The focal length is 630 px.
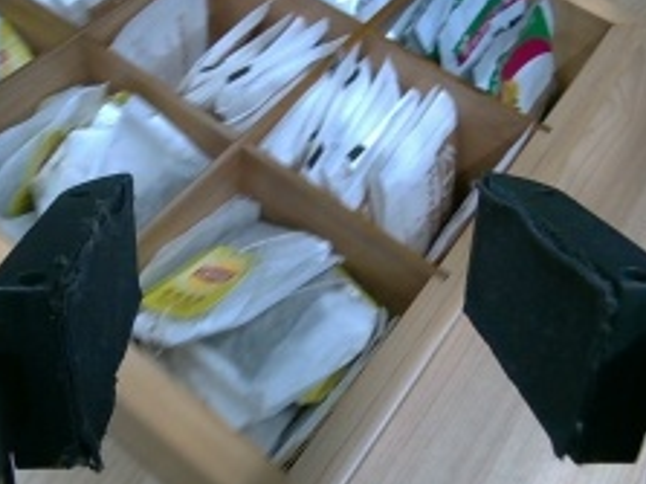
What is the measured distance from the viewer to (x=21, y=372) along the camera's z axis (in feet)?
0.248

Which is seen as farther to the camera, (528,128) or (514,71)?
(514,71)

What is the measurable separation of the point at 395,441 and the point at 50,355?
6.64 inches

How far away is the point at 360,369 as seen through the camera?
0.528 ft

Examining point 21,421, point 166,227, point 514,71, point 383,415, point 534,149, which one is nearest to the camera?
point 21,421

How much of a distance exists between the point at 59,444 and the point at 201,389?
0.257 ft

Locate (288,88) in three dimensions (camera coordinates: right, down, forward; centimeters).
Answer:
(-1.2, -5.0, 20.5)

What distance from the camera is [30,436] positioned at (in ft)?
0.259

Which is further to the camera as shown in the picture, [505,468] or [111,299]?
[505,468]

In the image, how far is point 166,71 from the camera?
24.0 cm

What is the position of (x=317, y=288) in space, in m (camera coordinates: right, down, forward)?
(-0.002, 0.013, 0.181)

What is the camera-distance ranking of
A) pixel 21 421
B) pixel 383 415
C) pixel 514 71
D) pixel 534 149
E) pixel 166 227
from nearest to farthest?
pixel 21 421, pixel 383 415, pixel 166 227, pixel 534 149, pixel 514 71

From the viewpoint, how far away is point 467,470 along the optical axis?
8.77 inches

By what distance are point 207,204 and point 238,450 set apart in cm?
7.7

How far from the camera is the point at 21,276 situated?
7.5cm

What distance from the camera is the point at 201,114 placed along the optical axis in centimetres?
18.9

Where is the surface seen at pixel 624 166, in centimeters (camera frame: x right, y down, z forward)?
(14.4, -3.6, 31.6)

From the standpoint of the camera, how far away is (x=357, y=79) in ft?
0.688

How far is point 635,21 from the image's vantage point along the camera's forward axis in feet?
0.817

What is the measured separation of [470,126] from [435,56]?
0.089ft

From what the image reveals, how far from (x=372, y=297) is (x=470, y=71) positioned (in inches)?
3.78

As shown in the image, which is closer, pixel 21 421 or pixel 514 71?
pixel 21 421

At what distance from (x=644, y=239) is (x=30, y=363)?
28.3 centimetres
